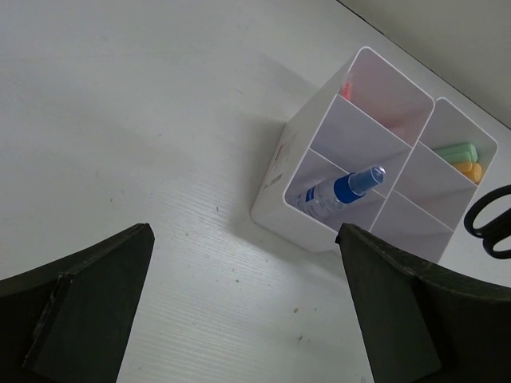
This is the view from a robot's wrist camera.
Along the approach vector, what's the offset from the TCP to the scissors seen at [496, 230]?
4.7 centimeters

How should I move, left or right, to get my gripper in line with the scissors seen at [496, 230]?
right

